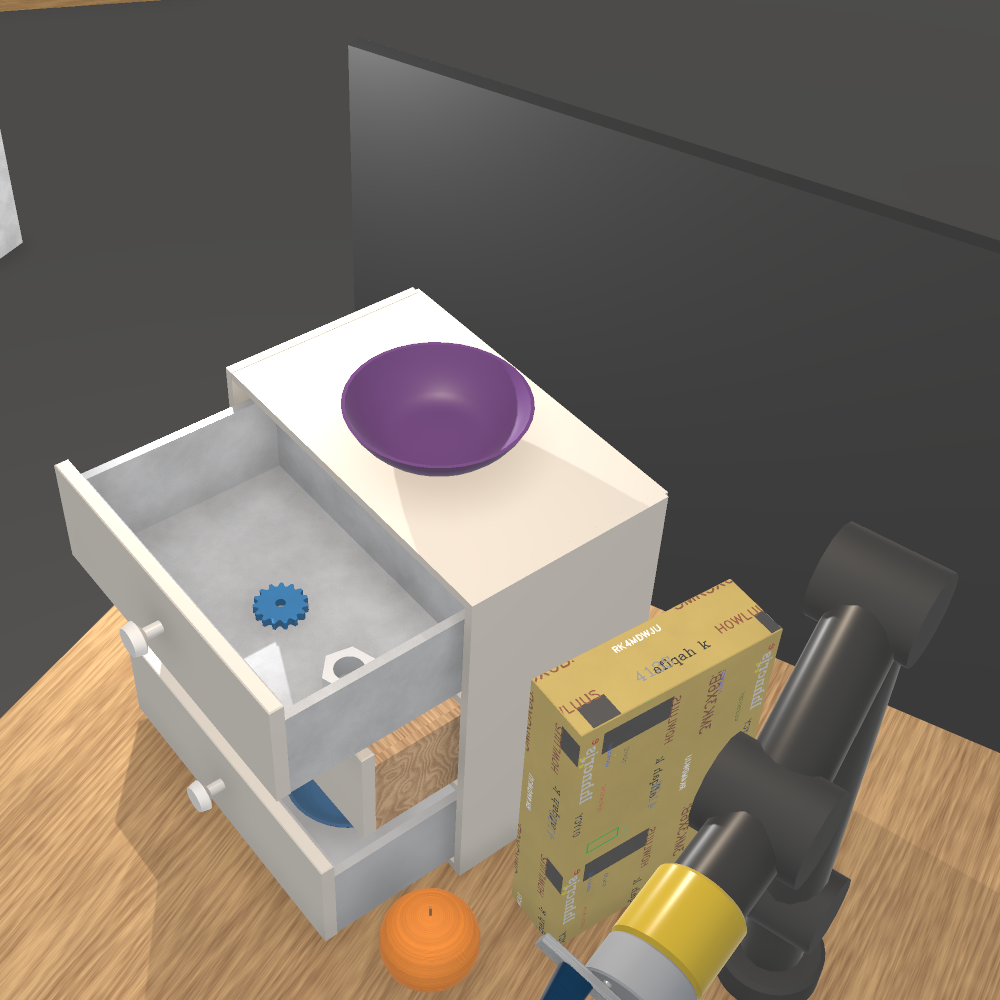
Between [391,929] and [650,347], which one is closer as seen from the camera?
[391,929]

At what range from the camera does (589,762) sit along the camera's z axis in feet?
3.777

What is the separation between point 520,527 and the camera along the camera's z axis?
1.188 metres

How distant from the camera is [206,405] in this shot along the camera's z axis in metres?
2.950

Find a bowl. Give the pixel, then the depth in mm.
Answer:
[437, 408], 1276 mm

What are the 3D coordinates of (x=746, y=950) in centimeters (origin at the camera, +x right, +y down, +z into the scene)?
(20.1, 36.7, 128.3)

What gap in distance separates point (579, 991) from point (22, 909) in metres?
0.639

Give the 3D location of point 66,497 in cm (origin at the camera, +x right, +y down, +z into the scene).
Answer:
(-34.1, -0.2, 124.1)

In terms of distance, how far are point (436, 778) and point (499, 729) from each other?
66 mm

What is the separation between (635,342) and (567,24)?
2667mm

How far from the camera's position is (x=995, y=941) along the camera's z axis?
134.6 cm

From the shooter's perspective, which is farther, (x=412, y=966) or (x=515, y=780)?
(x=515, y=780)

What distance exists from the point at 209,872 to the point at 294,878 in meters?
0.101

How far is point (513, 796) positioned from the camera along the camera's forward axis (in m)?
1.347

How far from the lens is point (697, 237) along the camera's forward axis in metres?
1.533

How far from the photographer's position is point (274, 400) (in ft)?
4.203

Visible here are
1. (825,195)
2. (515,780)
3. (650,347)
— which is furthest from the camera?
(650,347)

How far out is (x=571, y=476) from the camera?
1.232m
